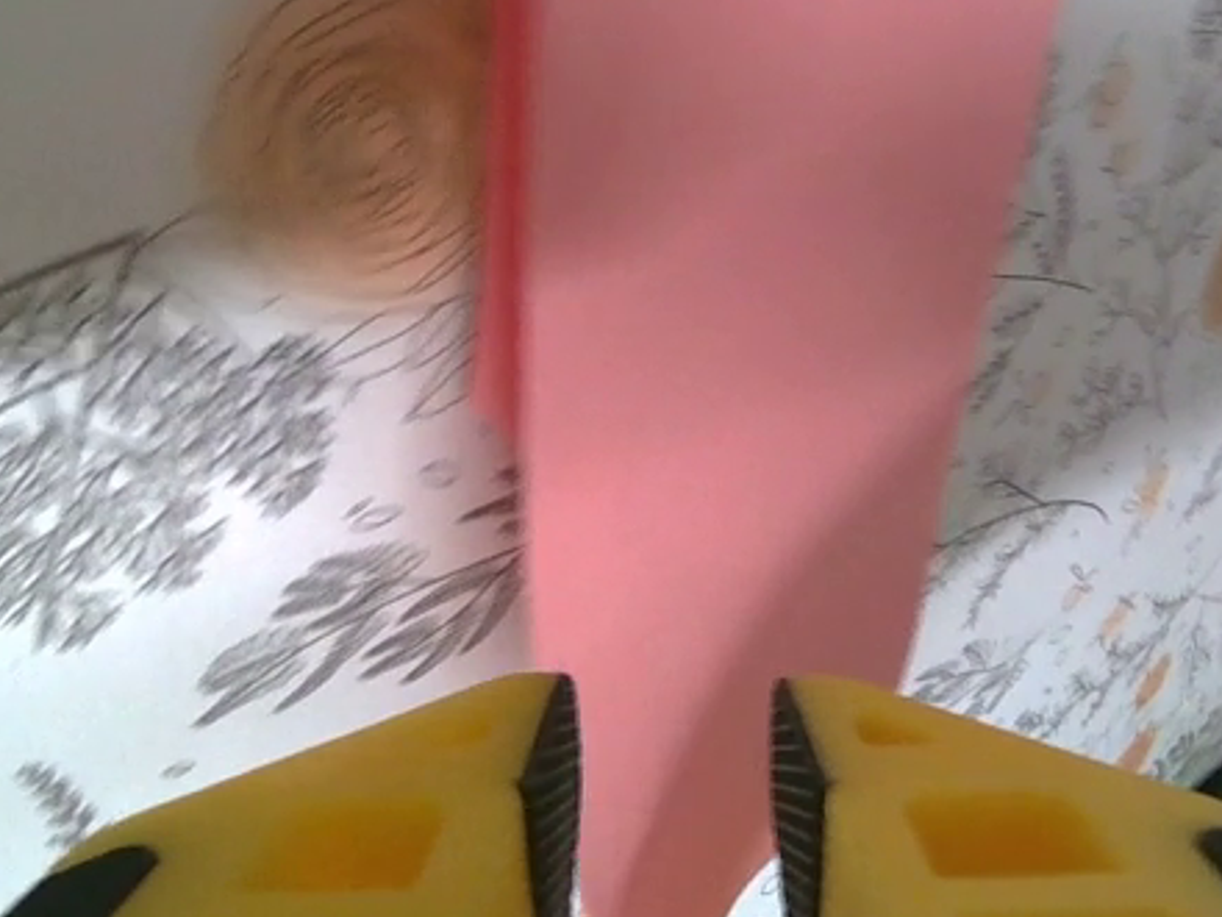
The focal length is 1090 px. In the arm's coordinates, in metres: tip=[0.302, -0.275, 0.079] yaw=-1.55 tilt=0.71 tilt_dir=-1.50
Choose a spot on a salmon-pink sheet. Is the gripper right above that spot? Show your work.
Salmon-pink sheet: at (759, 215)
Going straight down, the gripper lands at: (356, 453)
Gap right in the image ≈ 0.063 m
Gap up in the image ≈ 0.019 m
Image right, in the arm's axes = (cos(yaw), sin(yaw)) = (cos(-1.55), sin(-1.55)) = (0.021, -1.000)
Image up, in the arm's axes = (-sin(yaw), cos(yaw)) = (1.000, 0.021)
Move = gap right × image right + gap up × image up = 0.063 × (0.021, -1.000) + 0.019 × (1.000, 0.021) = (0.020, -0.063) m
Goal = tip + move = (0.302, -0.275) + (0.020, -0.063) = (0.322, -0.338) m
Length of the move = √(0.020² + (-0.063)²) = 0.066 m
Lined up (within 0.02 m)? 0.066 ≥ 0.02, so no
